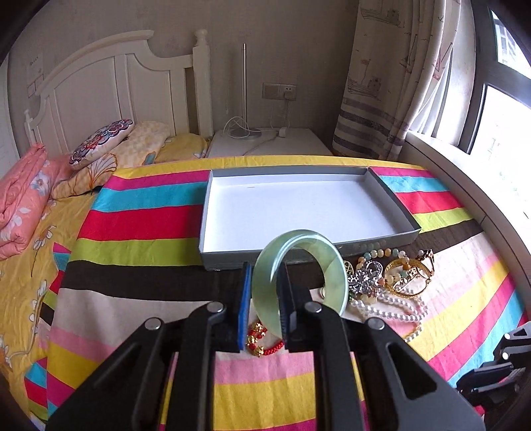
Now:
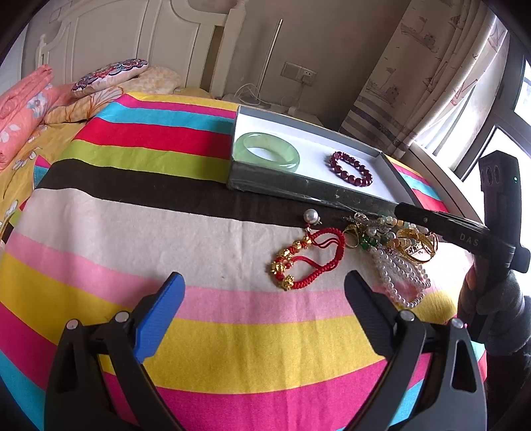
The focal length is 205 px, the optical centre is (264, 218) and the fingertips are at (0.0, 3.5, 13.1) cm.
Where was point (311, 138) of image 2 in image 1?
[291, 179]
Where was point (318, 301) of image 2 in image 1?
[289, 362]
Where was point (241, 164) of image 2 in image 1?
[209, 254]
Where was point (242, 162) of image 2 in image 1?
[208, 253]
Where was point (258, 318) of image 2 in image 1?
[237, 379]
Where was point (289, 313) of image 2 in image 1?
[263, 374]
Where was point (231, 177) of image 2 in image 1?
[205, 264]
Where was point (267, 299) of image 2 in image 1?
[244, 365]
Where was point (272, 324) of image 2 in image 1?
[248, 383]
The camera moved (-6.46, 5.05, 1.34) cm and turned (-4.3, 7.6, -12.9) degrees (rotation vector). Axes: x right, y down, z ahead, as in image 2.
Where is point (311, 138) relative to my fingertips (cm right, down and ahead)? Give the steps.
Same point in image 1: (291, 179)
Lens distortion: too large to triangulate
Depth ≈ 32.0 cm
Right of the camera ≈ 7.9 cm
Down from the camera ≈ -13.4 cm
Offset = (right, down, depth) - fingertips = (7.9, -13.4, 32.0) - (0.0, 3.5, 13.1) = (7.9, -16.9, 18.9) cm
Between the fingers? no
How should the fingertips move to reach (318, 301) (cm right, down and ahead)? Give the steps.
Same point in image 1: (289, 362)
Lens distortion: too large to triangulate
Depth ≈ 13.8 cm
Right of the camera ≈ 4.0 cm
Down from the camera ≈ 6.1 cm
Offset = (right, down, depth) - fingertips = (4.0, 6.1, 13.8) - (0.0, 3.5, 13.1) = (4.0, 2.6, 0.7) cm
Between the fingers? no
